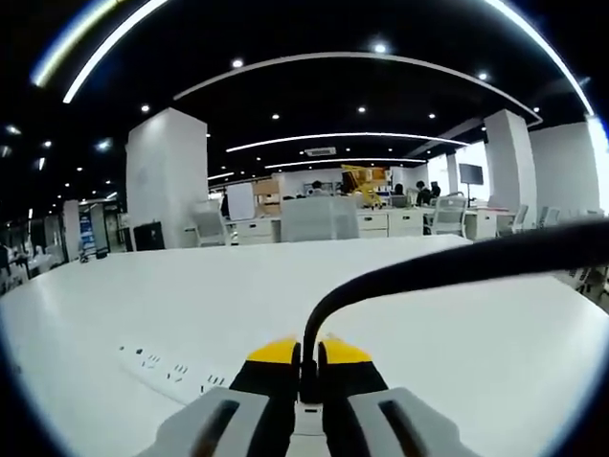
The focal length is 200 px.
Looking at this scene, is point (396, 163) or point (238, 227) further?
point (396, 163)

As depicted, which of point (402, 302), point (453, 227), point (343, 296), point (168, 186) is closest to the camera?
point (343, 296)

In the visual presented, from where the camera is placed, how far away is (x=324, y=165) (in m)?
5.063

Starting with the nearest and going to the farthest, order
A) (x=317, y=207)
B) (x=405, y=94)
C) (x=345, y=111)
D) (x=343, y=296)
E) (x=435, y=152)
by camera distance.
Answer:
(x=343, y=296)
(x=317, y=207)
(x=405, y=94)
(x=345, y=111)
(x=435, y=152)

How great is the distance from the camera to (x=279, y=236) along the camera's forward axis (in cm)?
224.1

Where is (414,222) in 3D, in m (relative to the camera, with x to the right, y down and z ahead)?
(1.140, -0.076, 1.893)

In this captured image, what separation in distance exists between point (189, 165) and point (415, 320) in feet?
10.590

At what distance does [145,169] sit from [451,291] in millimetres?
3249

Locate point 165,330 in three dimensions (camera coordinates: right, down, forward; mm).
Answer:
(-187, 131, 197)

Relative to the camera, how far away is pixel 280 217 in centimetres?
219.1

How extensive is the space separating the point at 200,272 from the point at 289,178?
16.125ft

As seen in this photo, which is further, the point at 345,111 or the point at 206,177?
the point at 345,111

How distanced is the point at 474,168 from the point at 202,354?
4.079m

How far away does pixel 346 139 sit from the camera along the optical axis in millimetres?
4671

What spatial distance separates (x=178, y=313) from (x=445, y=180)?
6583 mm

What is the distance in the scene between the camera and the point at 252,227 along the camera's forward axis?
6.898 ft

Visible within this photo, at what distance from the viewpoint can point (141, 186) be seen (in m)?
2.146

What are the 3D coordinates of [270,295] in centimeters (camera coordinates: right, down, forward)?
(-5.4, 10.5, 30.5)

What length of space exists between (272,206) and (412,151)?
14.473 feet

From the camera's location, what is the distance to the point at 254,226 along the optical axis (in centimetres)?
210.3

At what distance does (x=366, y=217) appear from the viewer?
1963 millimetres

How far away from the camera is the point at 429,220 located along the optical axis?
79.36 inches
